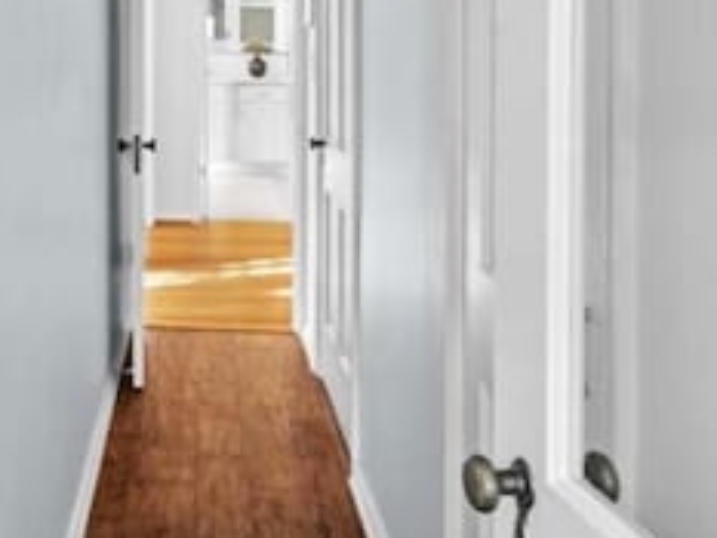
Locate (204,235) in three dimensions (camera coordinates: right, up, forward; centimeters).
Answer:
(-115, 25, 829)

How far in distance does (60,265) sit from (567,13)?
6.38 feet

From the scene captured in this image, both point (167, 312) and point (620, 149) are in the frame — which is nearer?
point (620, 149)

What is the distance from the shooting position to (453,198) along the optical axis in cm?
210

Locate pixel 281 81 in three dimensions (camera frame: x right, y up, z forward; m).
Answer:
(-0.65, 1.60, 9.46)

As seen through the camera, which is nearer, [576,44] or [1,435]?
[576,44]

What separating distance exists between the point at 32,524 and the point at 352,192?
1663 millimetres

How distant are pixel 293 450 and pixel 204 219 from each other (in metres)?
5.20

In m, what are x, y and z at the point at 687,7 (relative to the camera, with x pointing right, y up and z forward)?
(0.23, 0.19, 0.83)

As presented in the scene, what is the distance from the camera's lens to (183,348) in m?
5.04

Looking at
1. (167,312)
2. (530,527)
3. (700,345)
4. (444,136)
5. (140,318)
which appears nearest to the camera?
(700,345)

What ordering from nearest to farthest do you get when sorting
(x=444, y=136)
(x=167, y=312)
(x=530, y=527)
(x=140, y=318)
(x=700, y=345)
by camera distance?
(x=700, y=345) → (x=530, y=527) → (x=444, y=136) → (x=140, y=318) → (x=167, y=312)

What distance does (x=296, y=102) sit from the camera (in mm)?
5062

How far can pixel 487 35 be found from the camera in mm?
1972

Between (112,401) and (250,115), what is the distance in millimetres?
5756

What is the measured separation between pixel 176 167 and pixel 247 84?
105cm

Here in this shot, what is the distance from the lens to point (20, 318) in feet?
6.57

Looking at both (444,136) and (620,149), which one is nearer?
(620,149)

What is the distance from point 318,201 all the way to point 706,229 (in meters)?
3.90

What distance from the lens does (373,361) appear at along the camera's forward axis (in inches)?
123

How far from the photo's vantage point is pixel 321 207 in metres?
4.66

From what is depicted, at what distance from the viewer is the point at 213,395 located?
4.38m

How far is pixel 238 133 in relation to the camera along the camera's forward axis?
9526mm
